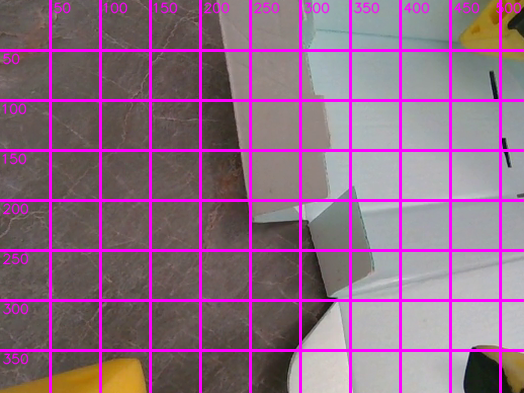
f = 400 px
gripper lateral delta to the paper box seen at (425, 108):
right: 73 mm
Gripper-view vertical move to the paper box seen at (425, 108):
up
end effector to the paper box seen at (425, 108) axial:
177 mm
